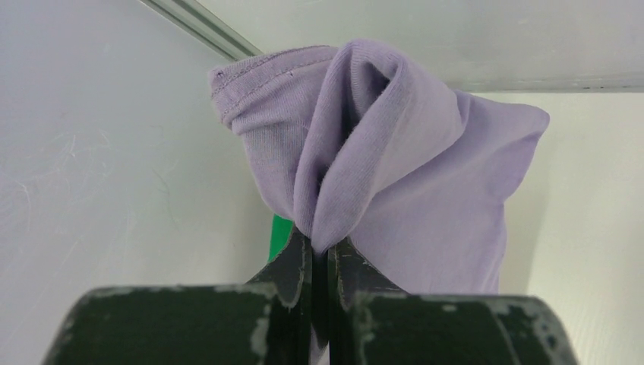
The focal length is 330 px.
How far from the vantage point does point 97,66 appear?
0.36 metres

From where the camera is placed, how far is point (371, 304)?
0.03 metres

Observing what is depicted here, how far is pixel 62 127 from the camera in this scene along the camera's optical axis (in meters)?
0.34

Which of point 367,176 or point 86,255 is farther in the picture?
point 86,255

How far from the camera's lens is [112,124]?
1.250ft

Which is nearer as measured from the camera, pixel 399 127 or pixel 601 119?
pixel 399 127

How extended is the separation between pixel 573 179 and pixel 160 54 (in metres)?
0.50

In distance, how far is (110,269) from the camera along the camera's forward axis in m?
0.40

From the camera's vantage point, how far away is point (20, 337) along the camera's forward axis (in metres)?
0.34

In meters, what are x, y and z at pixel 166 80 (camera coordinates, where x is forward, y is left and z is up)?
(0.423, 0.208, 0.135)

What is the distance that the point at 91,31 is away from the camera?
35.2 centimetres

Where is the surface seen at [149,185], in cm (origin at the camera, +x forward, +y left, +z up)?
(42.6, 23.2, -0.1)

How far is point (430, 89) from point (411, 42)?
0.29m

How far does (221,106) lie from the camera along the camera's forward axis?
0.11 m

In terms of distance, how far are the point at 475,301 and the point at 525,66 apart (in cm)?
41.1

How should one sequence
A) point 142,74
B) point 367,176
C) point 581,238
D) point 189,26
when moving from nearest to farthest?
point 367,176, point 581,238, point 142,74, point 189,26

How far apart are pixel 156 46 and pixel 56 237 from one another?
0.25 metres
